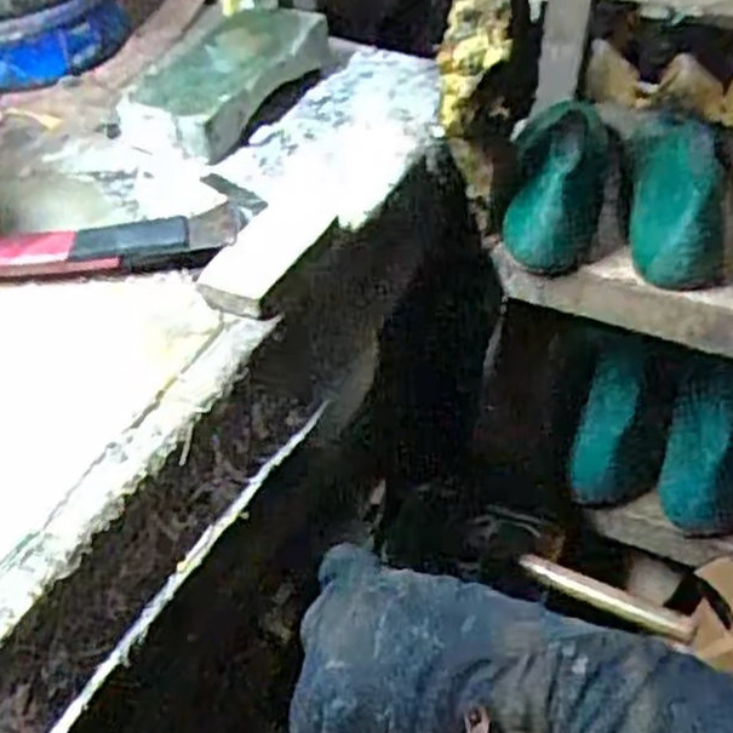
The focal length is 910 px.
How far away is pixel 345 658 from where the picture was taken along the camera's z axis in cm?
49.3

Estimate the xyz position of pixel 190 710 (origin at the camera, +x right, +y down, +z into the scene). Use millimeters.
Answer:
(-177, 348, 889)

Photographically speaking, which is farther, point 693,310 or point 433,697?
point 693,310

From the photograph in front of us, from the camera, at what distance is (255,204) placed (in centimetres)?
67.0

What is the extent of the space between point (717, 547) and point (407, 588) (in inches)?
18.43

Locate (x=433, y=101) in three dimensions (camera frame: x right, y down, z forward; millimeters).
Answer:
(53, -217, 774)

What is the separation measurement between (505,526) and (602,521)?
95mm

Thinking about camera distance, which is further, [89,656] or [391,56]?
[391,56]

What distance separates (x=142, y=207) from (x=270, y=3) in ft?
0.925

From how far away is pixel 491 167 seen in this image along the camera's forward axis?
29.27 inches

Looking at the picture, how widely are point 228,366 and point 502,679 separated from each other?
0.788 ft

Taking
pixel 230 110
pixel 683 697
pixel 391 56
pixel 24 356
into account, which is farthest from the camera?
pixel 391 56

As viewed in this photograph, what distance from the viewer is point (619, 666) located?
1.487 feet

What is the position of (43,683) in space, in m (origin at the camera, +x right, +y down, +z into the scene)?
(-0.164, 0.161, 0.443)

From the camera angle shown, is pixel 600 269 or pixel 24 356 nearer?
pixel 24 356

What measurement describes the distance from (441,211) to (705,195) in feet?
0.643

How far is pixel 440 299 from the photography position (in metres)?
0.774

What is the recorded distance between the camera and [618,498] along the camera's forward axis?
2.933 ft

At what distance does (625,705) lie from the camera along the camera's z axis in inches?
17.04

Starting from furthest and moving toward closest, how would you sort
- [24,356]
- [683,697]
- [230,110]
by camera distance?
[230,110] > [24,356] > [683,697]

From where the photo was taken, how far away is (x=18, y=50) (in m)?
0.813

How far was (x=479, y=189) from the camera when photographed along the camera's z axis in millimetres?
758

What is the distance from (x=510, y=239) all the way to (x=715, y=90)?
557 millimetres
